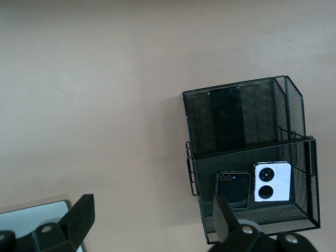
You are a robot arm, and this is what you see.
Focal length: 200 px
I need the approach-axis distance from the fingertips to the lilac phone at (x=272, y=181).
(A) 25.4 cm
(B) 16.9 cm
A
Up or down, and how much, to bring the fingers in line with the long black slab phone at (x=226, y=118) in the wrist camera picture?
(A) up 3.8 cm
(B) down 3.8 cm
A
How far do I shift left or right to line up with the small black phone at (x=233, y=190)?
(A) right 14.9 cm
(B) left 14.9 cm
A
Moving forward 60 cm along where it's aimed, does the hand stay short of the small black phone at (x=233, y=190)?
(A) Yes
(B) No
B
